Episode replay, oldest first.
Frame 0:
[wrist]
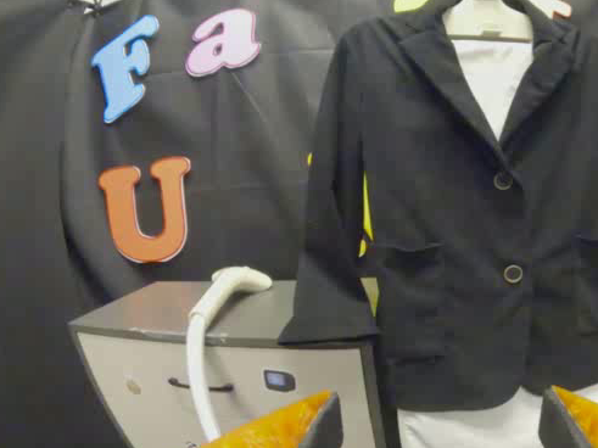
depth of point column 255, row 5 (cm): 90
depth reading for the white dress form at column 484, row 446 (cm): 40
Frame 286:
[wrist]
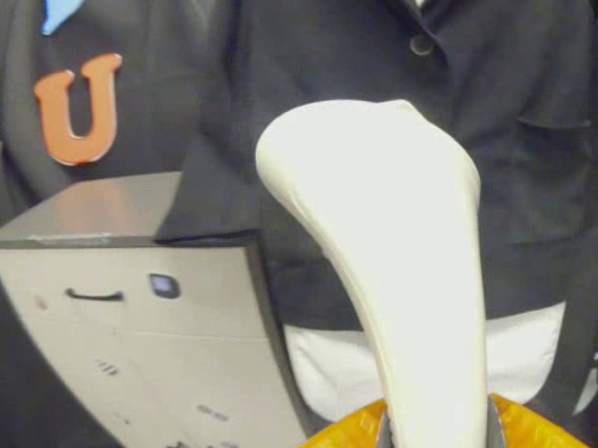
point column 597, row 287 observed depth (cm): 82
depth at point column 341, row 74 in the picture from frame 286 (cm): 35
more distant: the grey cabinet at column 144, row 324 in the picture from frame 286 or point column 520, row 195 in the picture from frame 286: grey cabinet at column 144, row 324 in the picture from frame 286
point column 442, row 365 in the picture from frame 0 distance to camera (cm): 42
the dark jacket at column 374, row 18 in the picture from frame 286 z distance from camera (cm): 33
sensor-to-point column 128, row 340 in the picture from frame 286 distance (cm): 54
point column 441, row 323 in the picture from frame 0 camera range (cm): 42
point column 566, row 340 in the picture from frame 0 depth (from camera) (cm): 39
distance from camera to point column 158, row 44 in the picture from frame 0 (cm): 96
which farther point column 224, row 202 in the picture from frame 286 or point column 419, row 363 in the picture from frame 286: point column 224, row 202 in the picture from frame 286
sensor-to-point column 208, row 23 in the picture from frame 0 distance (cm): 92
